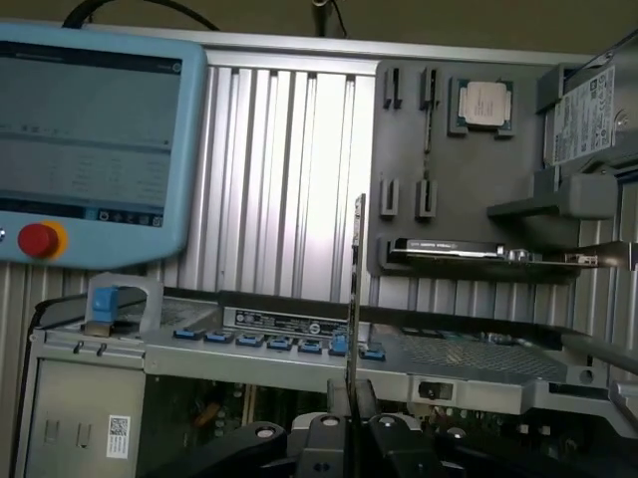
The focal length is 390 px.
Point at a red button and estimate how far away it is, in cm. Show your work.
Pixel: (38, 241)
Edges: (38, 223), (38, 257)
Size in pixels = 257 − 223 = 34 px
Physical size ≈ 3.0 cm
Distance = focal length × physical size / size in pixels = 390 × 3.0 / 34 = 34.4 cm
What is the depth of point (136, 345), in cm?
23.5
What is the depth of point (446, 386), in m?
0.23
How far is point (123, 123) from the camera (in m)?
0.37
